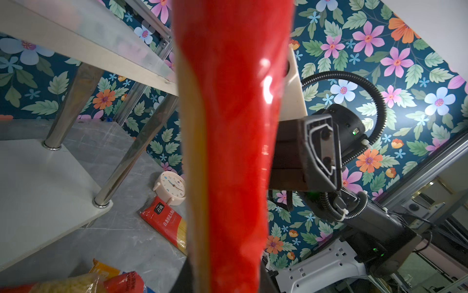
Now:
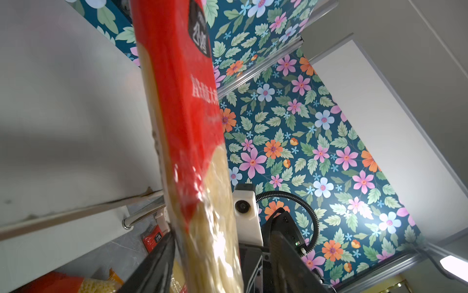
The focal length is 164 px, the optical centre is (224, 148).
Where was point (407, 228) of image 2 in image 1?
[464, 101]
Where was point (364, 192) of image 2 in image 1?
[400, 75]
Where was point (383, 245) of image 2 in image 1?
[433, 133]
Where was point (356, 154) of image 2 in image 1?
[381, 27]
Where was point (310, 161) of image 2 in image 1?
[320, 62]
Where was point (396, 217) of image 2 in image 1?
[448, 91]
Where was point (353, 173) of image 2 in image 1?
[381, 55]
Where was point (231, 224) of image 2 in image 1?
moved
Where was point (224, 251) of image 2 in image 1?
moved
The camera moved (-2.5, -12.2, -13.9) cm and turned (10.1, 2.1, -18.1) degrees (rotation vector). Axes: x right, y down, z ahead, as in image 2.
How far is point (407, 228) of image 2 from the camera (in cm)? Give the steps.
In image 1: (464, 101)
Lens distortion: small, but non-square pixels can throw off triangulation
Estimated depth ≈ 70.2 cm
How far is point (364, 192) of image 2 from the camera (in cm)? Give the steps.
In image 1: (400, 75)
Lens distortion: small, but non-square pixels can throw off triangulation
Estimated depth ≈ 73.0 cm
